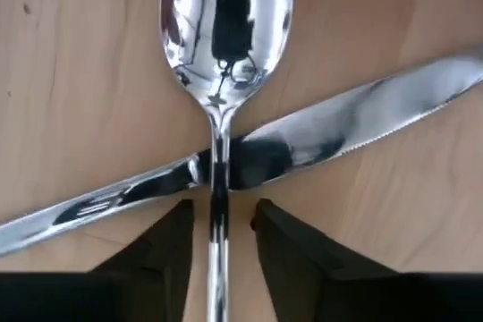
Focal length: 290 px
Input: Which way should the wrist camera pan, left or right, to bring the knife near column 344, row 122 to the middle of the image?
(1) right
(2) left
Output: (1)
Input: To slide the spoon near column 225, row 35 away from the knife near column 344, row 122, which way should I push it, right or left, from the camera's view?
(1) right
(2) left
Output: (2)
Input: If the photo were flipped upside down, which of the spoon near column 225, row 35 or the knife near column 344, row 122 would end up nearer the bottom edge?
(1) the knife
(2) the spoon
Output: (2)
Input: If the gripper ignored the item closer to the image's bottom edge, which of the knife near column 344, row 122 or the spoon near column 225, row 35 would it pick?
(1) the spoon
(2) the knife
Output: (1)
